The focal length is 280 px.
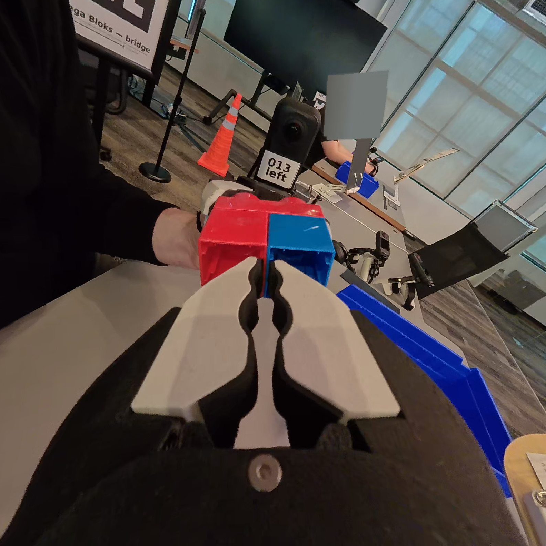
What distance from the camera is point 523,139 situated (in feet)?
13.761

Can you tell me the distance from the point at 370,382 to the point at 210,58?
585.6cm

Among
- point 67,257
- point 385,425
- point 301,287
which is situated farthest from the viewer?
point 67,257

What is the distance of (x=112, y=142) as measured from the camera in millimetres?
2214

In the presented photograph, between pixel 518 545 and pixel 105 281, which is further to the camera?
pixel 105 281

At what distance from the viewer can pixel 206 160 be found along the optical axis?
2748mm

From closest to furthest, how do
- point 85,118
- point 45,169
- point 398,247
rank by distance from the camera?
point 45,169, point 85,118, point 398,247

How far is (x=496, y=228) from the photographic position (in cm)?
165.5

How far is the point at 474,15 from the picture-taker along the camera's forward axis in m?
3.763

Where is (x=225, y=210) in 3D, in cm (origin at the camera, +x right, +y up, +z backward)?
(-2.7, 3.5, -15.5)

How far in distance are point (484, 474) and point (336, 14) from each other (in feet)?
13.798

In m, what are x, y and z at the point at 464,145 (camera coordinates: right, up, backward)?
(2.912, 1.947, -4.403)

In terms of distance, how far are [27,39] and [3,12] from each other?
0.019m

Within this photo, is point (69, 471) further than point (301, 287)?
No

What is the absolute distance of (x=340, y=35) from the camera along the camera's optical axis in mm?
3171

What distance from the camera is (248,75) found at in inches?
181.21

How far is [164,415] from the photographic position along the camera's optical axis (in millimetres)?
62

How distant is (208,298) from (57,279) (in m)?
0.318

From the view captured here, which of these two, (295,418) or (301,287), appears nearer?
(295,418)

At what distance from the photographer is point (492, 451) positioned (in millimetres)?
404

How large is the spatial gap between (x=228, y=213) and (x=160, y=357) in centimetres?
9.4

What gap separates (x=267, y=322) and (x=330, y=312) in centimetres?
38.6

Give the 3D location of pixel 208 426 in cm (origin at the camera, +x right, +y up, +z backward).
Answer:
(-1.6, -3.8, -6.7)
